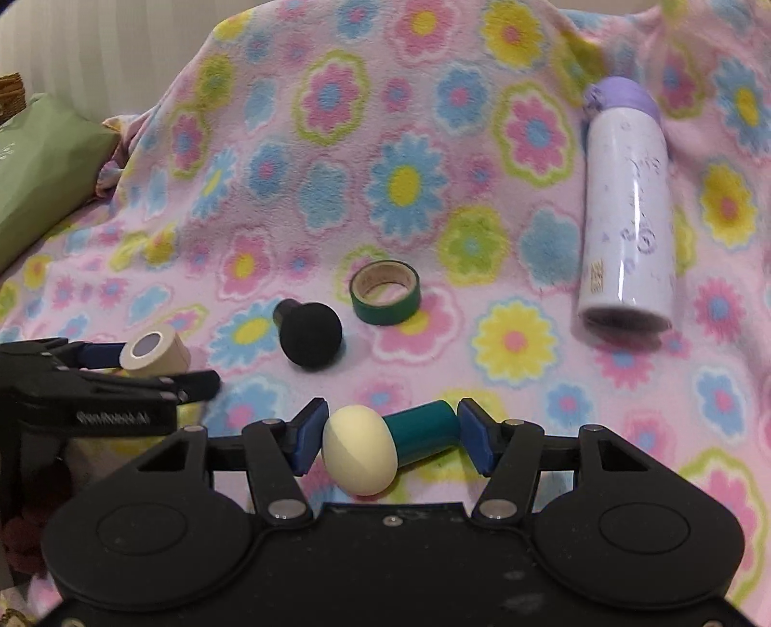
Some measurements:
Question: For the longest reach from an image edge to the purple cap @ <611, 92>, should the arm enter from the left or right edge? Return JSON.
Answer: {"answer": "left"}

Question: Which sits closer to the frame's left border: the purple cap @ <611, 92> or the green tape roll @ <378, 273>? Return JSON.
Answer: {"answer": "the green tape roll"}

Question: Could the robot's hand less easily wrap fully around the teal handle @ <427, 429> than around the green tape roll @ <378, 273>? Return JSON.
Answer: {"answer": "no"}

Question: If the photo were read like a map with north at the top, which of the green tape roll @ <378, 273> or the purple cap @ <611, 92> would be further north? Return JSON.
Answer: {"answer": "the purple cap"}

